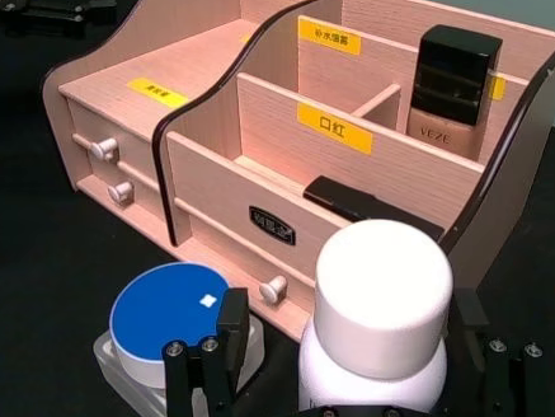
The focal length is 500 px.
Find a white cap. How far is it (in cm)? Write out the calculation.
Pixel: (382, 273)
Edge pixels: (379, 378), (387, 221)
Apparent size = sqrt((387 - 379)^2 + (378 - 221)^2) = 157 px
Physical size ≈ 4.0 cm
Depth = focal length * physical size / apparent size = 500 * 4.0 / 157 = 12.7 cm
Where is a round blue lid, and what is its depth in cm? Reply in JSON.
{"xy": [170, 303], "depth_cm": 22.4}
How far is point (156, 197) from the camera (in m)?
0.321
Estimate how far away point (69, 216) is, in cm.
34.7
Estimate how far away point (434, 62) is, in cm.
25.4
